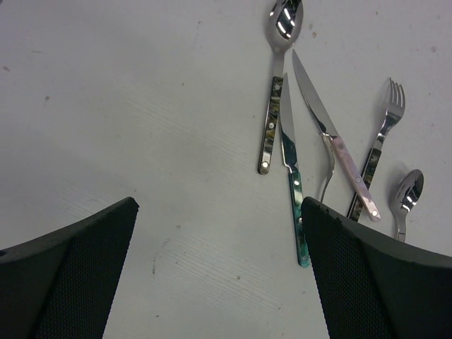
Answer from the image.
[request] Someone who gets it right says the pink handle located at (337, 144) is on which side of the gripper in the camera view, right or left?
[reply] right
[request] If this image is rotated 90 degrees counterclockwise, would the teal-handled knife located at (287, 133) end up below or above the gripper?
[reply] above
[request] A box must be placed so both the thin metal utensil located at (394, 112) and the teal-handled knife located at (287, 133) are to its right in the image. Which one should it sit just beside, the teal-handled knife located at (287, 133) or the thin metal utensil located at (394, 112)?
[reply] the teal-handled knife
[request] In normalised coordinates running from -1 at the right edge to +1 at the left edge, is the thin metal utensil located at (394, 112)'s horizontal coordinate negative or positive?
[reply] negative
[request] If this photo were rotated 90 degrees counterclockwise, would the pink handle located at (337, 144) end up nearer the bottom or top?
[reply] top
